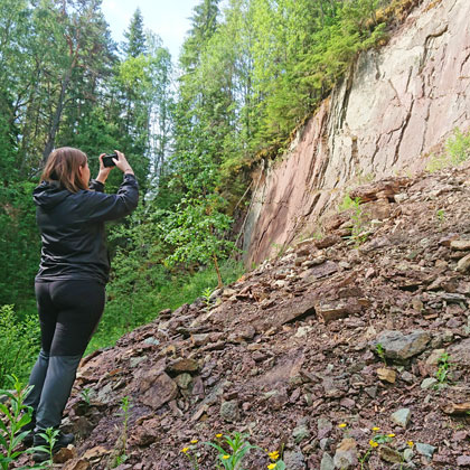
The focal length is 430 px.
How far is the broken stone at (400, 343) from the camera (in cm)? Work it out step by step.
Endpoints: (370, 343), (430, 342)
Actual span ≈ 35.9 cm
Span in pixels = √((430 − 370)² + (343 − 342)²) = 60 px
Distance from the camera = focal length × actual span / span in pixels = 430 × 35.9 / 60 = 257.3 cm
